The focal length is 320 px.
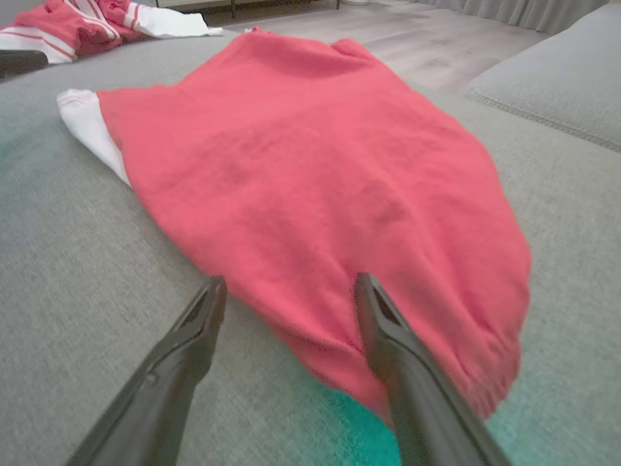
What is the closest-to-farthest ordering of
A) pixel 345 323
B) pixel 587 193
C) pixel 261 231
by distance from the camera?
pixel 345 323, pixel 261 231, pixel 587 193

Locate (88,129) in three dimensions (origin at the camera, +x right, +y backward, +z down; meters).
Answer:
(-0.147, -0.204, -0.069)

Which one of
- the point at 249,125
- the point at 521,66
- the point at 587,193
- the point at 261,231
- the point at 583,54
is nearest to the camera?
the point at 261,231

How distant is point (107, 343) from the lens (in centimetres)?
11.7

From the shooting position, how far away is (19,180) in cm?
18.5

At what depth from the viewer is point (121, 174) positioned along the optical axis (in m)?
0.183

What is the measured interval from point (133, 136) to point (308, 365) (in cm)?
17.3

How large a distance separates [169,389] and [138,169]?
0.137 metres

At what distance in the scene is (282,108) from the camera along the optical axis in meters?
0.175

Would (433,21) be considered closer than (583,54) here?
No

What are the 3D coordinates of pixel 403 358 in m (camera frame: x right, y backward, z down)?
(0.022, -0.075, 0.030)

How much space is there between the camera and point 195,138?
0.558 ft

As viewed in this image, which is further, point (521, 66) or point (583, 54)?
point (583, 54)

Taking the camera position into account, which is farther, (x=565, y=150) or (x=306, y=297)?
(x=565, y=150)

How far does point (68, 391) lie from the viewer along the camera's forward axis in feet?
0.347

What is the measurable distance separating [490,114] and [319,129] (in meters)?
0.214

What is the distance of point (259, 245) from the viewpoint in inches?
4.76

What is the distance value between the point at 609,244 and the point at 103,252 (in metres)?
0.250

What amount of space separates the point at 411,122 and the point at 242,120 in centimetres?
8.5

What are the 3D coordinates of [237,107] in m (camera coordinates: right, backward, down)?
(-0.044, -0.197, -0.076)

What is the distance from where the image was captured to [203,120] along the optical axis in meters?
0.191

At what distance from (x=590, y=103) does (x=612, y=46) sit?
1.288ft

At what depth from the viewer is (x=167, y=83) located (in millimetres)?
282
